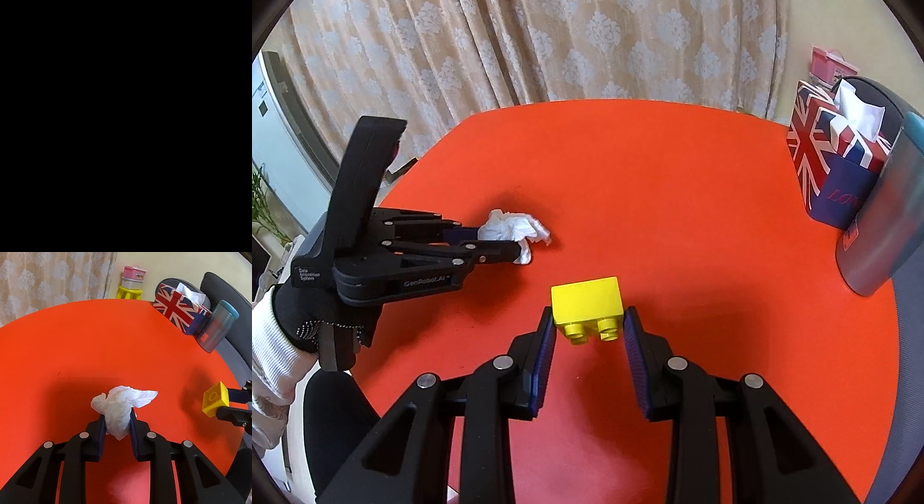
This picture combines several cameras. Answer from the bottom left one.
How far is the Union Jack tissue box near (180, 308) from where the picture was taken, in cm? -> Roughly 26.4 cm.
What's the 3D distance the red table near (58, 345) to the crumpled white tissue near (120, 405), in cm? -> Roughly 14.5 cm.
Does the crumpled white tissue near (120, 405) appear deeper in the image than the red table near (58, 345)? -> Nope.
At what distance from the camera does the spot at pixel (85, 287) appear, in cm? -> Roughly 78.4 cm.
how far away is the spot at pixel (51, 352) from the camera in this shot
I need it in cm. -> Roughly 15.6 cm.
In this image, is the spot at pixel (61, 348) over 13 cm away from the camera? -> Yep.
